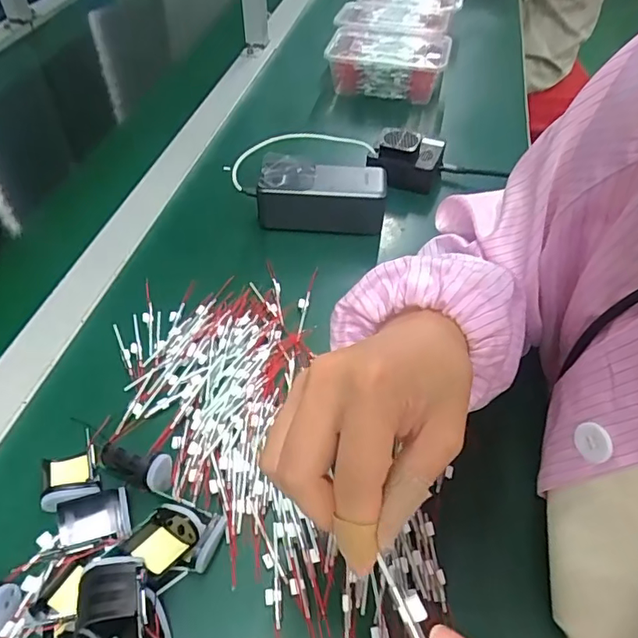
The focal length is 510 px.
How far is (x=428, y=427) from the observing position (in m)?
0.213

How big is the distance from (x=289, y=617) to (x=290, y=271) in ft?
1.153

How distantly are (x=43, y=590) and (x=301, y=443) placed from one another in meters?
0.213

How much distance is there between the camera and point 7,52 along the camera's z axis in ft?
2.984

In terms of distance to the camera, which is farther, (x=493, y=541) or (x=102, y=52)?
(x=102, y=52)

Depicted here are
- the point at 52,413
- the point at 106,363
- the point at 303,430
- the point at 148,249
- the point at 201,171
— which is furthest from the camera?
the point at 201,171

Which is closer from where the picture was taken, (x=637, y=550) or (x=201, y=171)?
(x=637, y=550)

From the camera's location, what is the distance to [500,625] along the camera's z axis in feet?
1.023

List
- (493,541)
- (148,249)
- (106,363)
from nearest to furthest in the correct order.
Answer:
(493,541) → (106,363) → (148,249)

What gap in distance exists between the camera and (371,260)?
1.765 feet

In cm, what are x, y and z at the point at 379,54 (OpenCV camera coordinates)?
(8.2, -36.1, 71.5)

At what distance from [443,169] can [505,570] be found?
439mm

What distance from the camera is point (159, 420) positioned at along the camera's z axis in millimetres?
384

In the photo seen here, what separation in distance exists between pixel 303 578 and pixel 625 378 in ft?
0.698

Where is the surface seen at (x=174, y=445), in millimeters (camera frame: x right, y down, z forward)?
(-107, 94, 370)

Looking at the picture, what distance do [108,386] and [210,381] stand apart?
0.275 ft

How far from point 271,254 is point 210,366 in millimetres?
190

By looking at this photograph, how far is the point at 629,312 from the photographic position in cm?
24.9

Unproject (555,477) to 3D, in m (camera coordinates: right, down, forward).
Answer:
(0.129, 0.087, 0.279)

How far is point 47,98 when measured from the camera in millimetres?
1111

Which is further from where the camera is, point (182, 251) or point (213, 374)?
point (182, 251)

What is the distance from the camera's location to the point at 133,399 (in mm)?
392

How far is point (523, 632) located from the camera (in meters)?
0.307
